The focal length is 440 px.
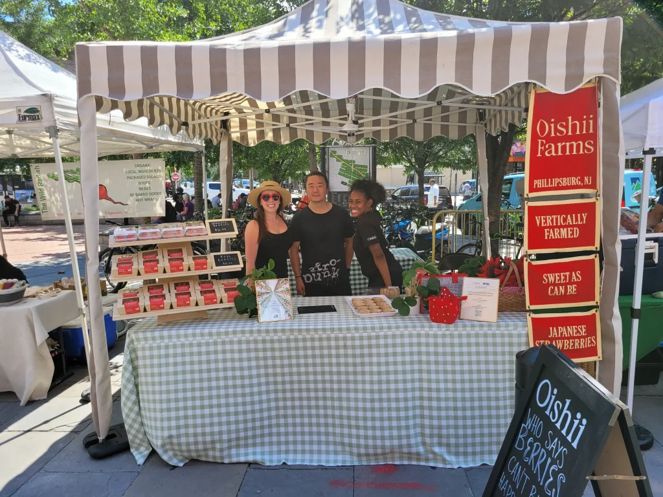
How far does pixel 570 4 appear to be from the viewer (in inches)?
258

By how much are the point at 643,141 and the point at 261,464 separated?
11.1 ft

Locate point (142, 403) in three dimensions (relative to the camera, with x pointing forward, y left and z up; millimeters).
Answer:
(3064, 1302, -1070)

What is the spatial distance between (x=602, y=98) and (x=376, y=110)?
11.9ft

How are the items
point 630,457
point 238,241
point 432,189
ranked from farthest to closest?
point 432,189
point 238,241
point 630,457

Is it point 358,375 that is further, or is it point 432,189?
point 432,189

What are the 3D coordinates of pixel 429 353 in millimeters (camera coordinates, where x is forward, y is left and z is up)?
(2953, -652, -695)

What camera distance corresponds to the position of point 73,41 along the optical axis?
11078 mm

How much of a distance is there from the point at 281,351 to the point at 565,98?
249cm

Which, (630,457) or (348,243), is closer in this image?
(630,457)

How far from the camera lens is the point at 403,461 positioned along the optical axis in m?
3.03

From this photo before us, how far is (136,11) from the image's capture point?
9.66 metres

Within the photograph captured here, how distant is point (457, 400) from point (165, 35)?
9.69m

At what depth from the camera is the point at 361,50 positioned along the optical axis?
2.78m

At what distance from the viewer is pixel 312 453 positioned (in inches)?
121

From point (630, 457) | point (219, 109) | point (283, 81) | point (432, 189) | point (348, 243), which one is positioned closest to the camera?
point (630, 457)

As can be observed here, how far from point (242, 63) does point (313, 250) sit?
171 centimetres

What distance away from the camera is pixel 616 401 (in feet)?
4.87

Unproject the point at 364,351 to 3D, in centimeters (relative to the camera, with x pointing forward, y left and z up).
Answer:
(298, -22, -69)

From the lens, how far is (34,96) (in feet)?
11.5

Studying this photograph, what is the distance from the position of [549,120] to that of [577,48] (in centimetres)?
43

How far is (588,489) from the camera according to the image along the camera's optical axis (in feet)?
9.21

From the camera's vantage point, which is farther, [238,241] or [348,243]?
[238,241]
